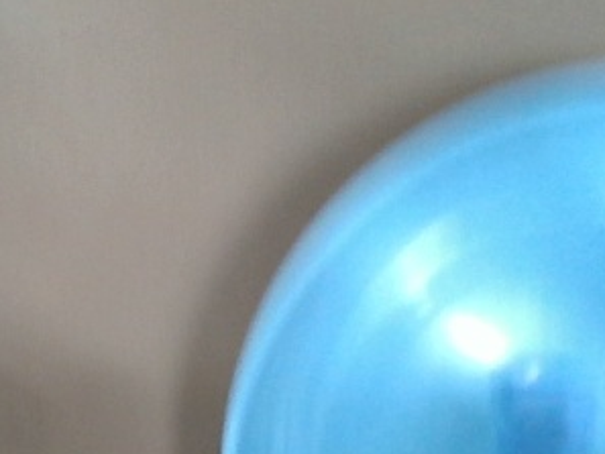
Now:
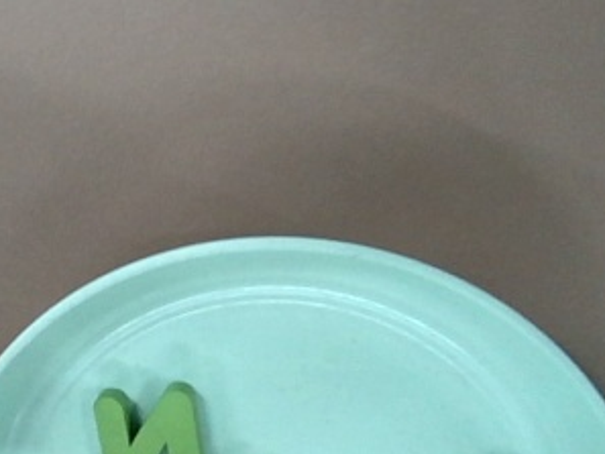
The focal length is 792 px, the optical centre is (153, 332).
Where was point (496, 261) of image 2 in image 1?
out of view
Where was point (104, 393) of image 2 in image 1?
out of view
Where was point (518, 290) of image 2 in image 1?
out of view
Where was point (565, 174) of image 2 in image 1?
out of view
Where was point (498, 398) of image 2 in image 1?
out of view
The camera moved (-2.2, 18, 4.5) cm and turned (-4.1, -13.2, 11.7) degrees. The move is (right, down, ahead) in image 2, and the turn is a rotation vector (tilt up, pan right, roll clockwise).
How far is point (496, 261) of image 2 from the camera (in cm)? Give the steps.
In image 1: out of view, so can't triangulate
Estimated depth ≈ 21.3 cm
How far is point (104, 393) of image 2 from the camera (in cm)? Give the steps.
In image 1: out of view, so can't triangulate
Estimated depth ≈ 22.8 cm
